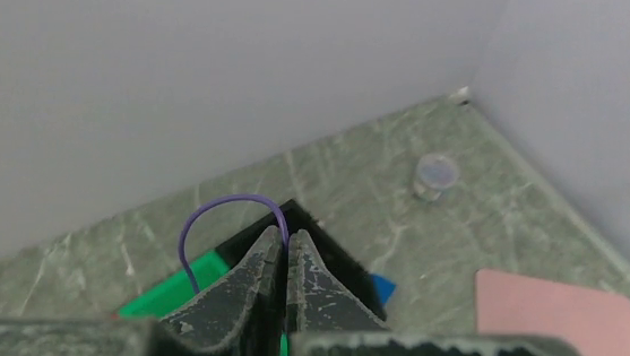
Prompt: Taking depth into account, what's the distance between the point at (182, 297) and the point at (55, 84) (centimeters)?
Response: Straight line: 26.3 centimeters.

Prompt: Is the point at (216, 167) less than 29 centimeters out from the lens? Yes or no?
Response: No.

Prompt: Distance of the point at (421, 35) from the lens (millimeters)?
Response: Roughly 722 millimeters from the viewpoint.

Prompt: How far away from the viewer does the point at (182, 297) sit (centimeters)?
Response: That's 55.0 centimeters.

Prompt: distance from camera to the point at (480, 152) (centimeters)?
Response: Depth: 80.7 centimeters.

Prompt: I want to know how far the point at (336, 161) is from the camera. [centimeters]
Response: Estimated at 76.3 centimeters.

